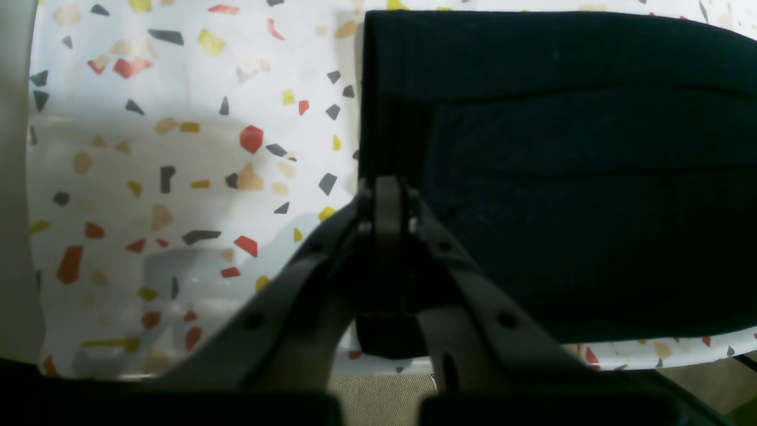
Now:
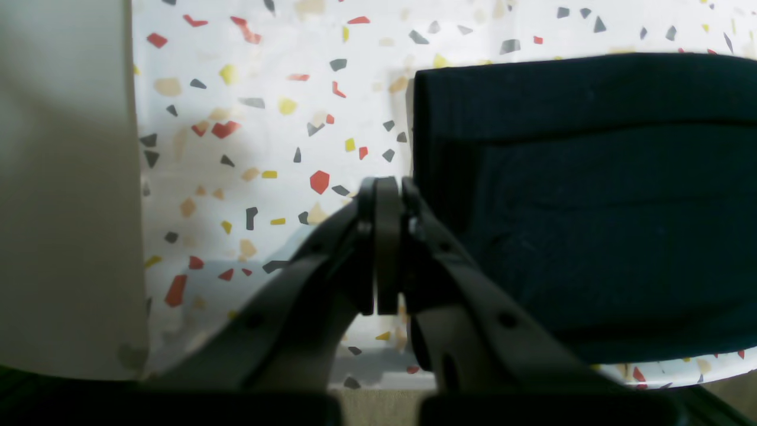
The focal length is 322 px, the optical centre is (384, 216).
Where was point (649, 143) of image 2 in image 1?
[615, 112]
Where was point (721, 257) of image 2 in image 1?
[680, 236]
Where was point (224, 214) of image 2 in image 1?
[131, 173]
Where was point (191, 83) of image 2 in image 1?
[92, 9]
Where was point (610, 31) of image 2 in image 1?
out of view
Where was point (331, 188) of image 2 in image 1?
[265, 147]
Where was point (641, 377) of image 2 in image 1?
[593, 358]
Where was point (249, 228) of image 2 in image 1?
[165, 191]
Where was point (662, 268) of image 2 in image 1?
[621, 246]
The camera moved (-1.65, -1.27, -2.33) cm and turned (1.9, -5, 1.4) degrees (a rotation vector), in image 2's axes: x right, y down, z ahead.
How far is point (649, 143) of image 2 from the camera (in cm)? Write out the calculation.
Match in image 1: (615, 112)
Lens distortion: small
With the camera's turn undone = (615, 112) rotated by (-1.9, 5, -1.4) degrees = (655, 111)
Parallax in y = 111 - 143 = -32 px
Pixels from centre = 111 - 216 = -105 px
Depth = (focal length * move down - pixels from centre * move ahead) / parallax = (322 * (-1.27) - (-105) * (-2.33)) / (-32) = (-408.94 - 244.65) / (-32) = -653.59 / (-32) = 20.4 cm
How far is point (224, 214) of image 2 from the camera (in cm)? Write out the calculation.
Match in image 1: (131, 173)
Lens distortion: small
With the camera's turn undone = (131, 173) rotated by (-1.9, 5, -1.4) degrees = (174, 192)
Parallax in x = 174 - 224 = -50 px
Pixels from centre = 174 - 384 = -210 px
Depth = (focal length * move right - pixels from centre * move ahead) / parallax = (322 * (-1.65) - (-210) * (-2.33)) / (-50) = (-531.3 - 489.3) / (-50) = -1020.6 / (-50) = 20.4 cm
